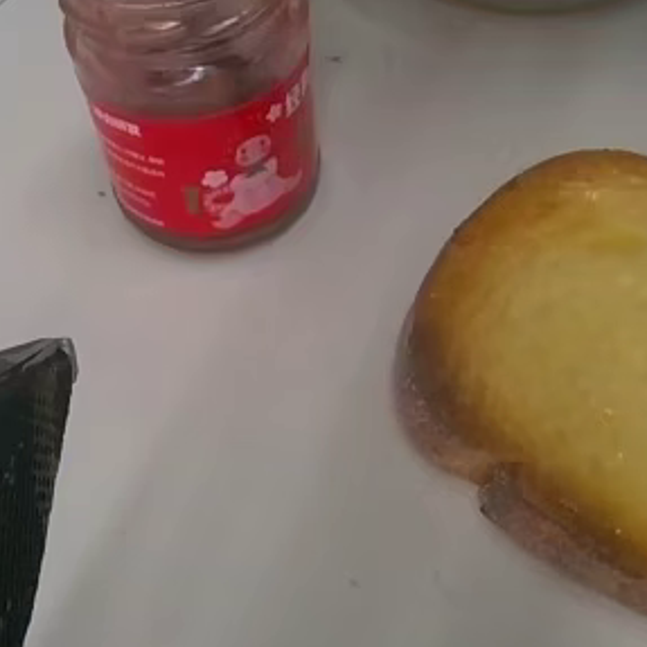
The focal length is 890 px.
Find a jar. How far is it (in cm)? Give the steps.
Position in the image: (195, 80)
Edges: (83, 89), (307, 41)
Apparent span = sqrt((307 - 83)^2 + (89 - 41)^2) = 229 px
Actual span ≈ 5.3 cm
Distance from the camera = focal length * actual span / apparent span = 890 * 5.3 / 229 = 20.6 cm
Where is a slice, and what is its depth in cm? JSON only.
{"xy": [555, 314], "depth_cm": 19.9}
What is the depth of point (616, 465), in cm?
17.7
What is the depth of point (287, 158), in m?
0.219
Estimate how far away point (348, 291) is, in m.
0.230
